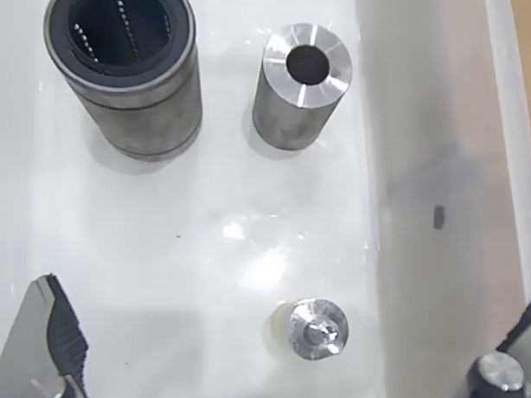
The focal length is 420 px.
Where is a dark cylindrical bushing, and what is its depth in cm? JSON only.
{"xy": [118, 26], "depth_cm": 15.3}
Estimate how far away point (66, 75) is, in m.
0.13
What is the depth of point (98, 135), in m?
0.20
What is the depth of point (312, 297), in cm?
21.1
